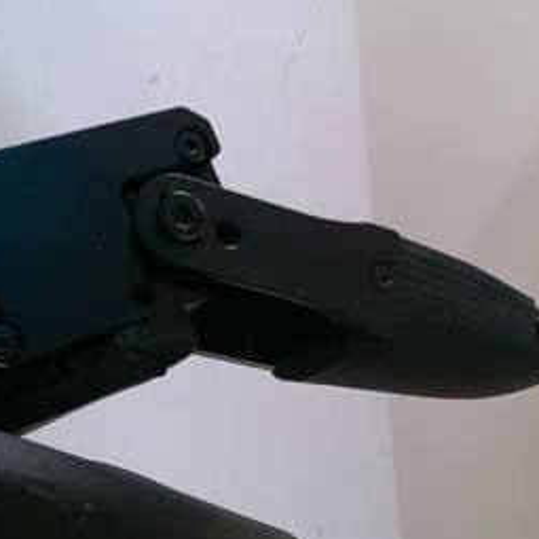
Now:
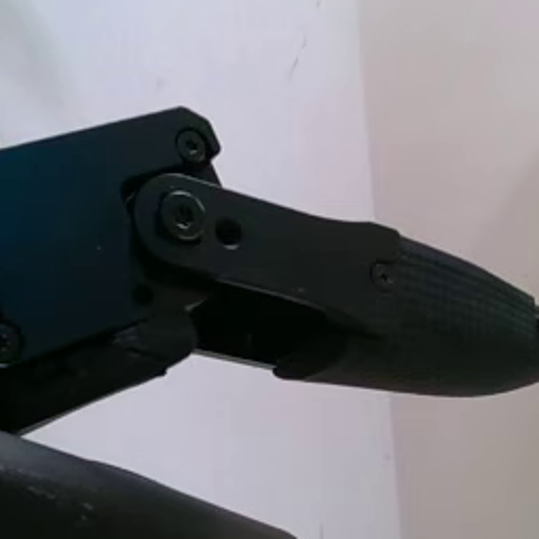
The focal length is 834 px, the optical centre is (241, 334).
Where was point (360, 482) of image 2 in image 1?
[359, 480]
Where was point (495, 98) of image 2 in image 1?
[493, 93]
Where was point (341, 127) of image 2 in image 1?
[338, 124]
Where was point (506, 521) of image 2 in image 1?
[505, 517]
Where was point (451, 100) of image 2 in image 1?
[448, 95]
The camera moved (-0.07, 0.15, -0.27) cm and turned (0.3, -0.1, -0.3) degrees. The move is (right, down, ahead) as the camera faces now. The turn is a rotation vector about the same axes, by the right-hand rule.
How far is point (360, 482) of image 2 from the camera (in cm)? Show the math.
Same point in image 1: (359, 480)
Lens distortion: small
Without the rotation = (359, 480) rotated by (-0.3, 0.1, 0.3) degrees = (360, 485)
Parallax in y = 485 - 482 = 3 px, too small to triangulate
Depth: about 58.3 cm
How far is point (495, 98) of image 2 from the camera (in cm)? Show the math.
Same point in image 1: (493, 93)
Lens distortion: small
Without the rotation = (493, 93) rotated by (-0.3, 0.1, 0.3) degrees = (495, 99)
Parallax in y = 99 - 98 = 1 px, too small to triangulate
Depth: about 103.4 cm
